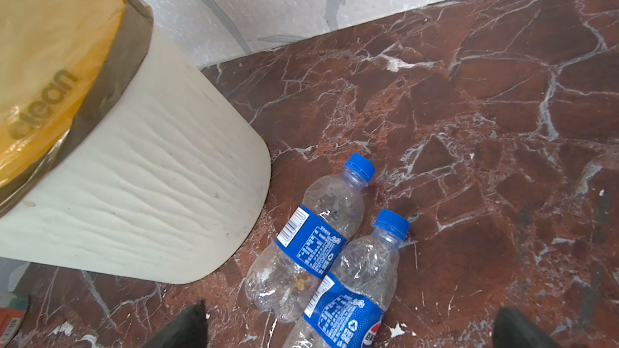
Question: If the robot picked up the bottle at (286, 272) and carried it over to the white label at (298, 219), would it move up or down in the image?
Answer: up

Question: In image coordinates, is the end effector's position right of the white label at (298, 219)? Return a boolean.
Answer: true

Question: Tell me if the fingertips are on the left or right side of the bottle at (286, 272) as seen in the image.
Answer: right

